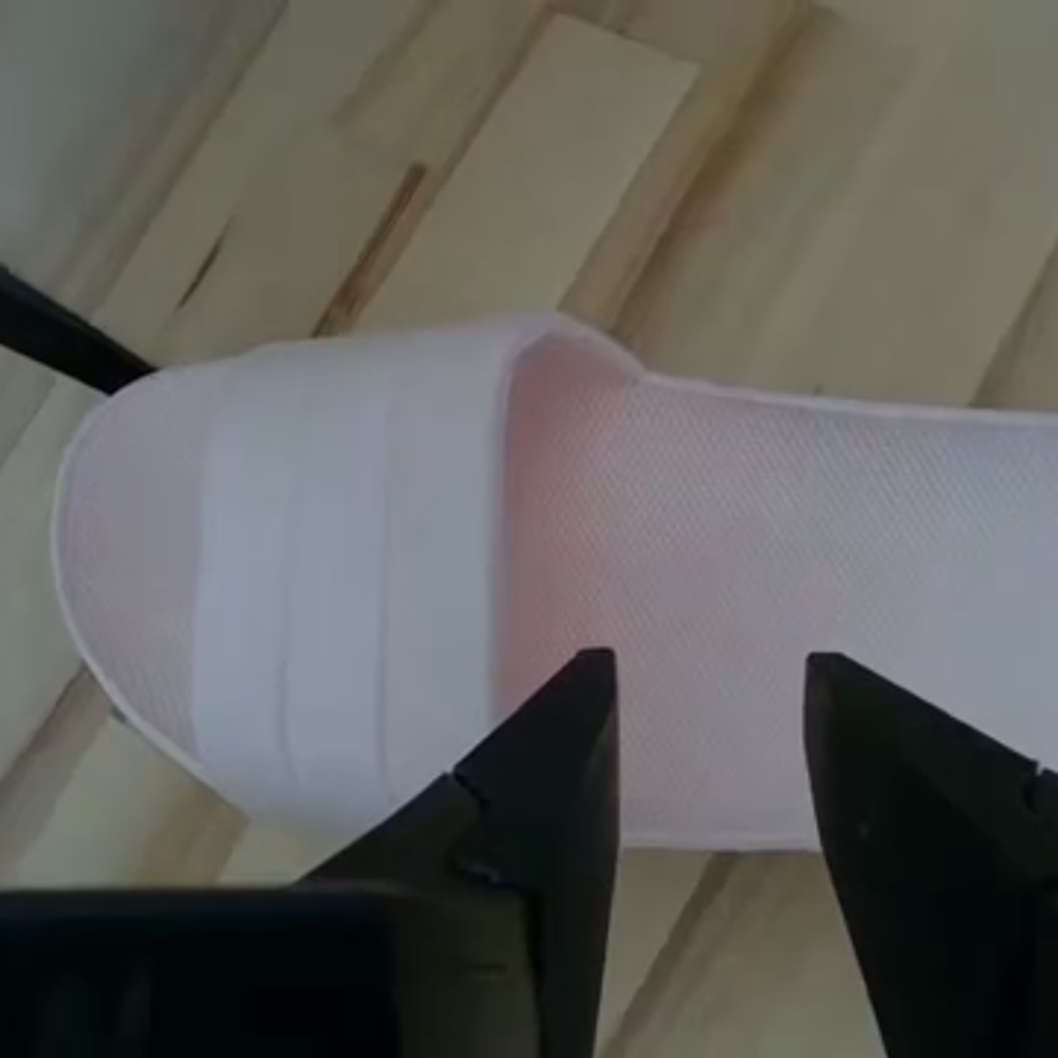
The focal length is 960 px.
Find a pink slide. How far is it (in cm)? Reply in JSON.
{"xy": [380, 515], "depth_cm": 15.5}
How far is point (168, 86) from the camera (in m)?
0.258
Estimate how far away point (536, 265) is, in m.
0.226
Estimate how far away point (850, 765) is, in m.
0.089
